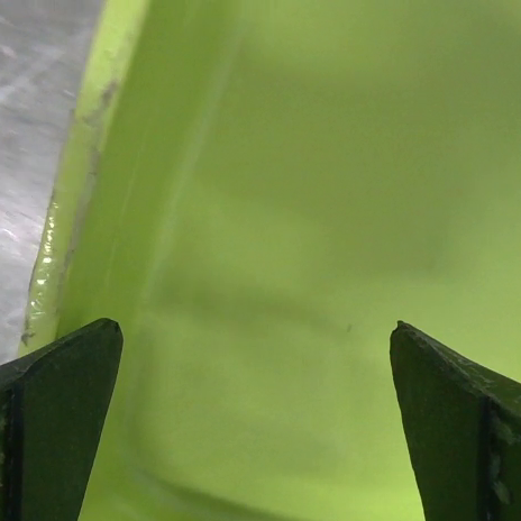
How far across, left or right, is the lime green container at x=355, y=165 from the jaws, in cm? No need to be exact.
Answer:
Right by 4 cm
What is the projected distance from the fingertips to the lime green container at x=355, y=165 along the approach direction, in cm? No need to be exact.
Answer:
8 cm
